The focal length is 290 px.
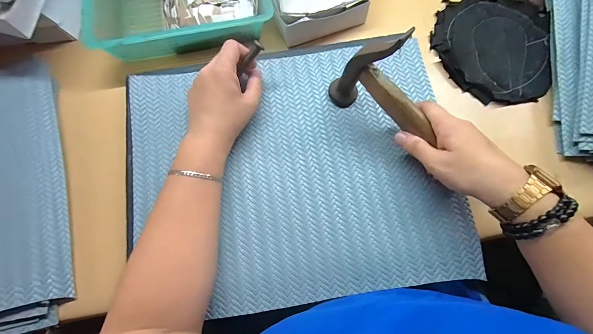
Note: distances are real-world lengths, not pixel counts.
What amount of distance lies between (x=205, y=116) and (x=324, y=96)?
6.14 inches

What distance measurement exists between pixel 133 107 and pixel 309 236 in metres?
0.28

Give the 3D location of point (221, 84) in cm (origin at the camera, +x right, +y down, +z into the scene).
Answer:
(-8.4, -9.1, 32.2)

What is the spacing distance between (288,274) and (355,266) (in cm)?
7.7

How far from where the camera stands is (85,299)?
13.20 inches

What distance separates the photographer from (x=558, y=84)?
391mm

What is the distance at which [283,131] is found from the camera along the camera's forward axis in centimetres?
37.1

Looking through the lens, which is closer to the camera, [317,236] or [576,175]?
[317,236]

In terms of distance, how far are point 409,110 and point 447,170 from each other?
76 millimetres

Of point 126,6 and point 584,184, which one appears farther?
point 126,6

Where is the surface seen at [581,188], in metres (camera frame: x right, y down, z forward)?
(0.374, 0.029, 0.376)

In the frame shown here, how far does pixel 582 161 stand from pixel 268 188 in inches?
15.92

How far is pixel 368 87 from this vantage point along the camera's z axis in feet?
1.07

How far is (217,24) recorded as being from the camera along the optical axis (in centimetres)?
40.2

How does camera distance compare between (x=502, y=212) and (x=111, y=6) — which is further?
(x=111, y=6)

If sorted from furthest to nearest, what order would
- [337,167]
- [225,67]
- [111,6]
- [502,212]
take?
[111,6] → [337,167] → [225,67] → [502,212]

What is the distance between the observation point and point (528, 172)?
0.27 metres

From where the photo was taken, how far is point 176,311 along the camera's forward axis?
26.0cm

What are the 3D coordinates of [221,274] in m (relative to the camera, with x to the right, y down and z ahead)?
(-0.084, 0.120, 0.319)

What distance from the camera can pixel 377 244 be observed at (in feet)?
1.09

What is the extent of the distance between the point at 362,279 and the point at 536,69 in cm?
38.4

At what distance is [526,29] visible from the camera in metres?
0.42

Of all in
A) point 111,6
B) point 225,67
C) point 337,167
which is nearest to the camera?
point 225,67
